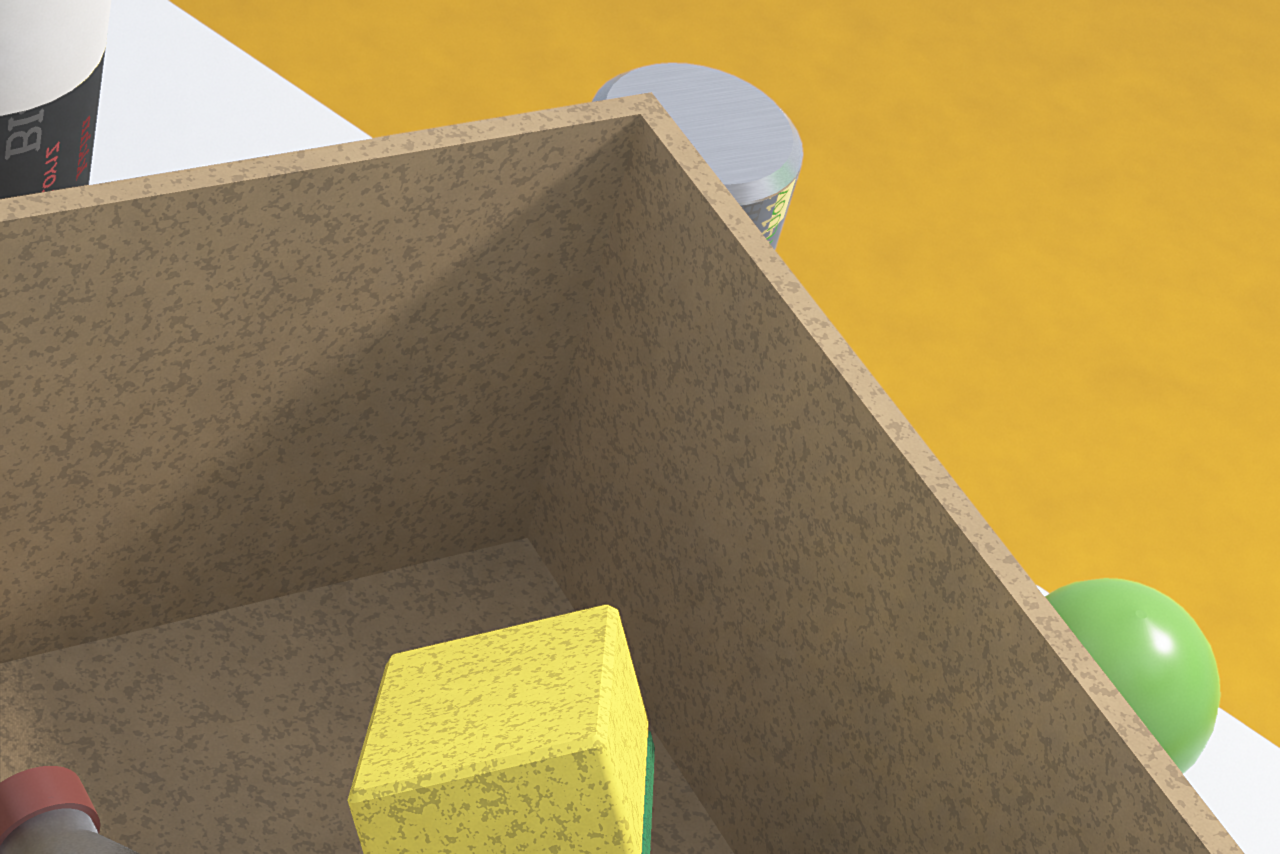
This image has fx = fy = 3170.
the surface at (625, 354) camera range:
0.90 m
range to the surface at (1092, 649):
0.91 m
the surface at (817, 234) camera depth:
2.57 m
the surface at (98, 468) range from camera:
0.86 m
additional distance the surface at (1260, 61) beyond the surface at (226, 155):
1.81 m
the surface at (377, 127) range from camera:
2.55 m
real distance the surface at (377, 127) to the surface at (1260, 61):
0.86 m
